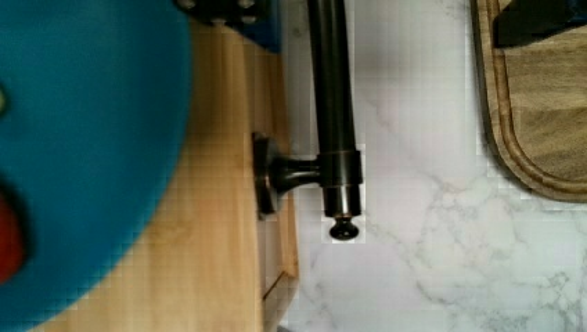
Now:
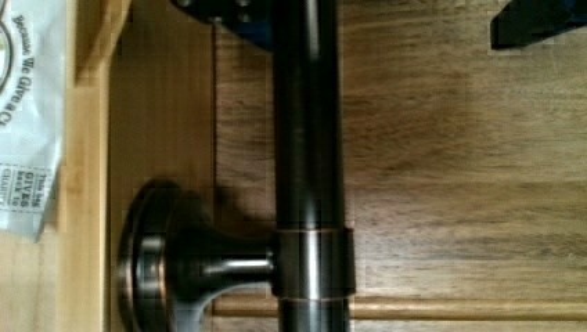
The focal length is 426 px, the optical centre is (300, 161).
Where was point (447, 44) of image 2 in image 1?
out of view
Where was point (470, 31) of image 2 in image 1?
out of view
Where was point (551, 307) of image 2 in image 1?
out of view
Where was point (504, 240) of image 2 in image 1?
out of view
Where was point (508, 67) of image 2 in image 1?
out of view
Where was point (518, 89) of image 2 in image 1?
out of view
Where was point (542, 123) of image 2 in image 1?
out of view
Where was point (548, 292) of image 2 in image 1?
out of view
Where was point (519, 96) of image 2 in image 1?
out of view
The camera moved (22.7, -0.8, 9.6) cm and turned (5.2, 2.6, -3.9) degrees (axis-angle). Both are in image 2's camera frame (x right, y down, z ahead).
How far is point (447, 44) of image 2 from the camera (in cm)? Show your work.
Same point in image 1: out of view, so can't triangulate
Depth by eye ≈ 20.3 cm
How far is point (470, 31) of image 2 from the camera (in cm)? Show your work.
Same point in image 1: out of view, so can't triangulate
Depth by eye ≈ 20.3 cm
